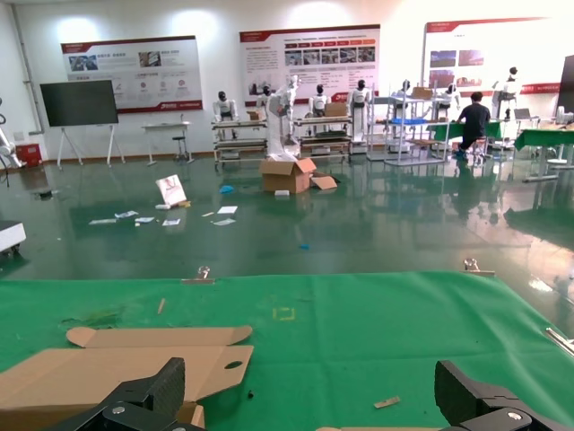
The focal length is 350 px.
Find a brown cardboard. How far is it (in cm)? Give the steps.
Location: (282, 175)
Edge pixels: (263, 176), (309, 175)
Apparent span = sqrt((309 - 263)**2 + (176 - 175)**2) = 46 px
True span ~ 58.2 cm
Depth = focal length * true span / apparent span = 350 * 58.2 / 46 = 442.8 cm
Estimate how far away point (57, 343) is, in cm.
57.3
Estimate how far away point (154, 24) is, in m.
6.54
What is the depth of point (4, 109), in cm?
628.3
